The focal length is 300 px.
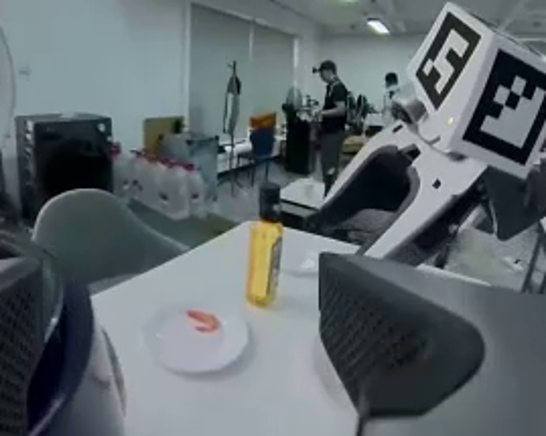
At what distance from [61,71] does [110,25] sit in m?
0.832

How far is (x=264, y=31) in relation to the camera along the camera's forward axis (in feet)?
16.913

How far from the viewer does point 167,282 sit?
0.597 metres

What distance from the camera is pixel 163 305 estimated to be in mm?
533

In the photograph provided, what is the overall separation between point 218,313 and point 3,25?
3170 millimetres

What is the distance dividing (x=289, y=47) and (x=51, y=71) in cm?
504.0

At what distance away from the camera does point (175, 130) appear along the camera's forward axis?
396.5 centimetres

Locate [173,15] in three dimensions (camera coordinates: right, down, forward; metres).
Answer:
(-1.237, -2.663, 3.311)

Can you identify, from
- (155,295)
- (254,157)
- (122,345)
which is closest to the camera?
(122,345)

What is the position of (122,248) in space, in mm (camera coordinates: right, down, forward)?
(-461, 117, 921)

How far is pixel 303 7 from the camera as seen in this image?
524.3cm

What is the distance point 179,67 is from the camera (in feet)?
12.165

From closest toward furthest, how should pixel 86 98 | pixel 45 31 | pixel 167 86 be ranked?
pixel 45 31, pixel 86 98, pixel 167 86

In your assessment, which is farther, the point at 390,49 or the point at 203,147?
the point at 390,49

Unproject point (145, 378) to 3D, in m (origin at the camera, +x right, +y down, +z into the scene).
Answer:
(-0.152, 0.219, 0.385)

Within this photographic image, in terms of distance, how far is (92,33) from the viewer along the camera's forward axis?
2.486 metres

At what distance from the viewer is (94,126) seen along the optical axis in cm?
205.3

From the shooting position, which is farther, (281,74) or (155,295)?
(281,74)

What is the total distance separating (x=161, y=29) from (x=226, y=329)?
397.6cm

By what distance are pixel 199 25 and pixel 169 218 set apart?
2900mm

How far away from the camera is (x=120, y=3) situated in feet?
8.594

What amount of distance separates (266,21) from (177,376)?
5.984 meters

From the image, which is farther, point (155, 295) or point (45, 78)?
point (45, 78)
